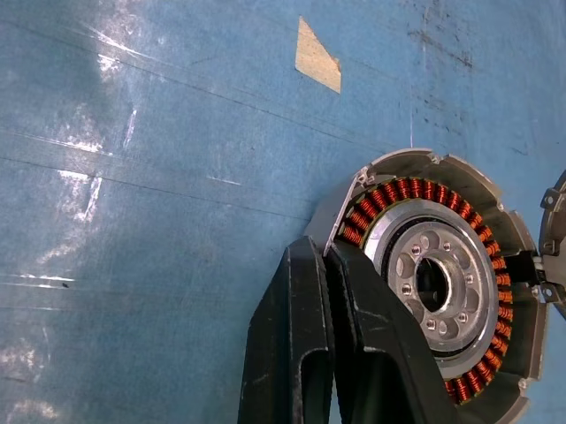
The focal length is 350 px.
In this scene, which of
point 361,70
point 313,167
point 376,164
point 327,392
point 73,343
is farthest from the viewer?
point 361,70

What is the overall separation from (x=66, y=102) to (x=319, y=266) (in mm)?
86

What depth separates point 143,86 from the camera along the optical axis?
0.112 meters

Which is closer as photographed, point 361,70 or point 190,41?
point 190,41

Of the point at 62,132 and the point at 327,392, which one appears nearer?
the point at 327,392

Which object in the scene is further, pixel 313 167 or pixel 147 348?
pixel 313 167

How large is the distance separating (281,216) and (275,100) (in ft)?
0.156

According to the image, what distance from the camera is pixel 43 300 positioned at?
0.088 metres

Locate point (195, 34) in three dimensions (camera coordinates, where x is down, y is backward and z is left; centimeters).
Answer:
(-6.6, -12.6, 3.0)

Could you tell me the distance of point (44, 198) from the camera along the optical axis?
0.305 ft

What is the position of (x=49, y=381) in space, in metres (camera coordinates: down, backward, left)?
(0.041, -0.086, 0.057)

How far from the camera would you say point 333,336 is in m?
0.063

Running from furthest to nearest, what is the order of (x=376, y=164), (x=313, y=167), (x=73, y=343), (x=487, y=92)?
(x=487, y=92) → (x=313, y=167) → (x=376, y=164) → (x=73, y=343)

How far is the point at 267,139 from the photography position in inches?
5.21

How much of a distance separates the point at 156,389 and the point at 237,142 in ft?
0.270

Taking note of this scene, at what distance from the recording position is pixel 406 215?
0.361 feet

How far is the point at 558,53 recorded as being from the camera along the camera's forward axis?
0.301m

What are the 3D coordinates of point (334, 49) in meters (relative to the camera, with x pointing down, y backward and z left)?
(-0.078, -0.162, -0.026)

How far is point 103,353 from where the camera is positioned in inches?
3.62

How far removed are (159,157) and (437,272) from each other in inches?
3.81

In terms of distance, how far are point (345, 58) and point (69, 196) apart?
0.133 m

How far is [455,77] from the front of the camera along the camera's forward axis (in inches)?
8.39

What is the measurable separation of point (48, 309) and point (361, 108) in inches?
5.66
